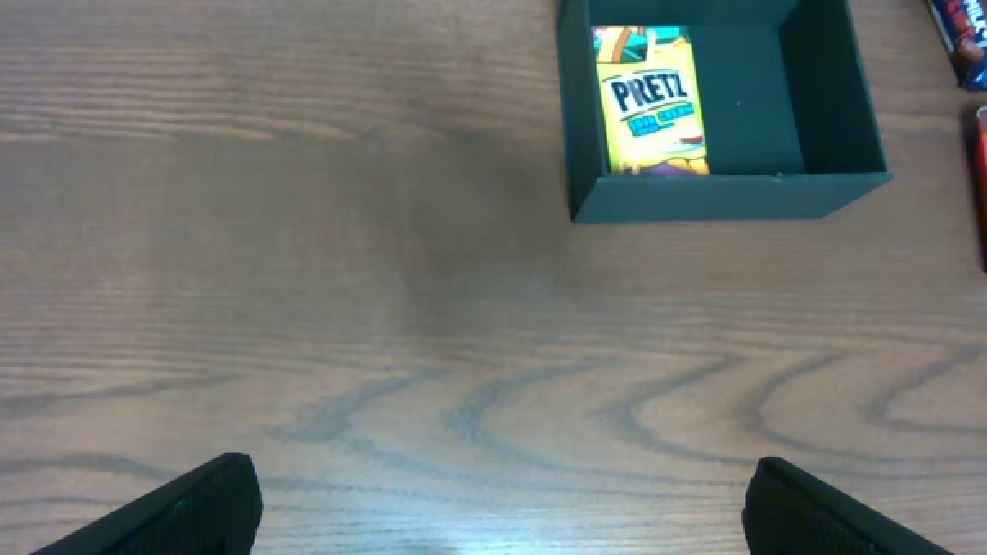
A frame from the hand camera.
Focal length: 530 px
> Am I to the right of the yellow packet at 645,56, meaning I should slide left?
Nope
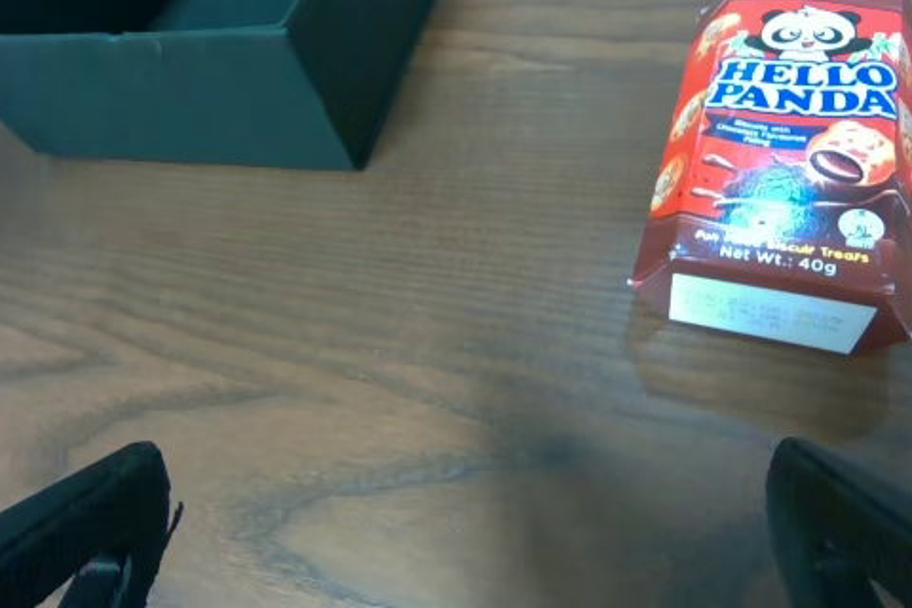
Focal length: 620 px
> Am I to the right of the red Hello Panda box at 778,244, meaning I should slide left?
Nope
